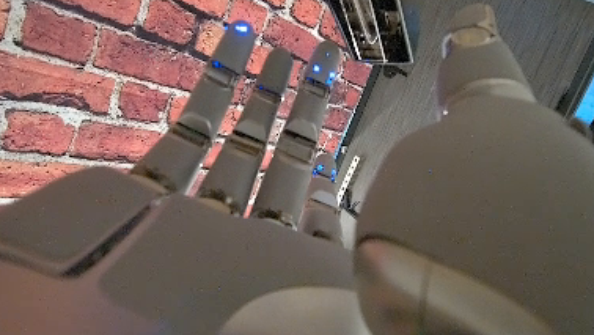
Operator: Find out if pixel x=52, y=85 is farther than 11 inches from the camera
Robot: Yes
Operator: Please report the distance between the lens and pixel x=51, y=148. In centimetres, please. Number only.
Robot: 52.9
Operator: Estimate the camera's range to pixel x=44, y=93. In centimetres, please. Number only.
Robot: 49.2
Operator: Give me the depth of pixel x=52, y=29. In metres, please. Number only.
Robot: 0.466
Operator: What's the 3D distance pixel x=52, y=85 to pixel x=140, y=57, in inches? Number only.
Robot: 5.0
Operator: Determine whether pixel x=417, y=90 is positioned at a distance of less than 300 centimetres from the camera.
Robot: Yes
